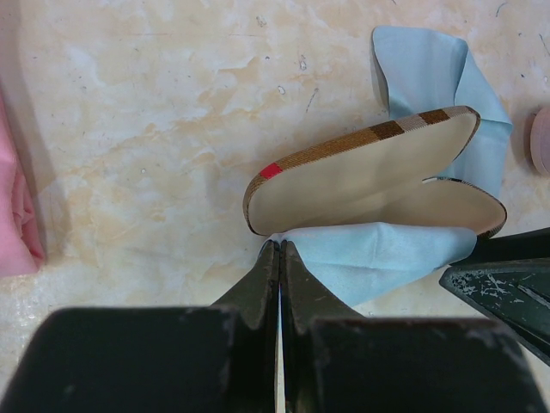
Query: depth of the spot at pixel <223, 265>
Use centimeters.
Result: 21.0
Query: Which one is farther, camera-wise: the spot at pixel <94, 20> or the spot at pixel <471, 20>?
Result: spot at pixel <471, 20>
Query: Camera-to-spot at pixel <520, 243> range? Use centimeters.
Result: 19.1
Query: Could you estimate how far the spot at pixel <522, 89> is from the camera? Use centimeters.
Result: 28.0
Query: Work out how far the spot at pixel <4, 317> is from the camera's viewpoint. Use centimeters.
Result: 17.8
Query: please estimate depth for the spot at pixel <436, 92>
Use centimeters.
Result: 25.5
